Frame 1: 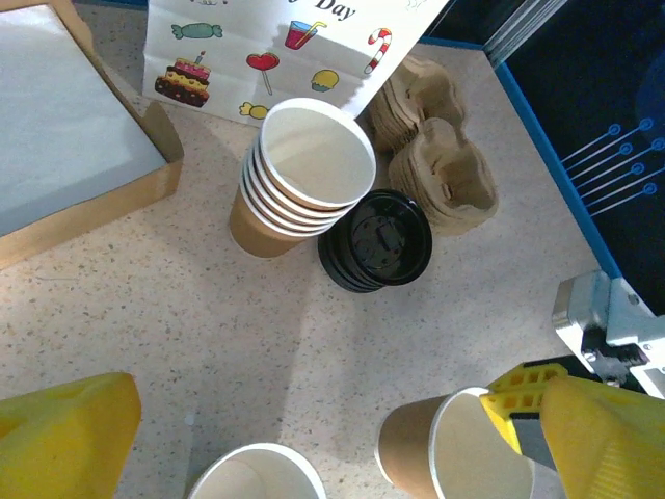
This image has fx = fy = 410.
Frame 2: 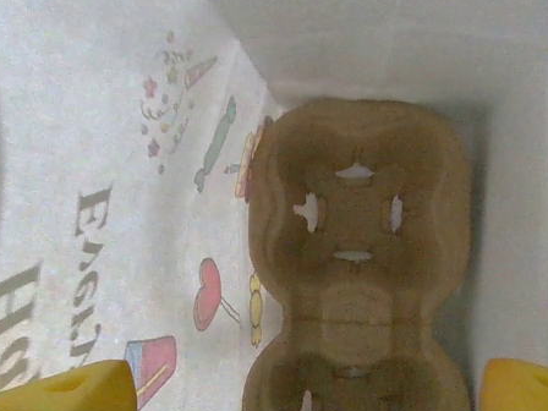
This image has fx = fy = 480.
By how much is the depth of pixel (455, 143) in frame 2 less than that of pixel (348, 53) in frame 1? 13.1cm
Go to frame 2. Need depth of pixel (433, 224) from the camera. 22.4cm
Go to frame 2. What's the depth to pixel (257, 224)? 22.3cm
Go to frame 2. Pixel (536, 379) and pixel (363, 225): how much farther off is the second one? 17.8cm
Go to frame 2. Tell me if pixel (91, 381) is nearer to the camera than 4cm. no
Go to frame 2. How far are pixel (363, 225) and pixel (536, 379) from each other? 17.9cm
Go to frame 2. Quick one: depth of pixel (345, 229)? 25.6cm
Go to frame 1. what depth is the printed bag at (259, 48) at 34.9cm
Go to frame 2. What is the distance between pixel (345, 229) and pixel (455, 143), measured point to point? 7.1cm
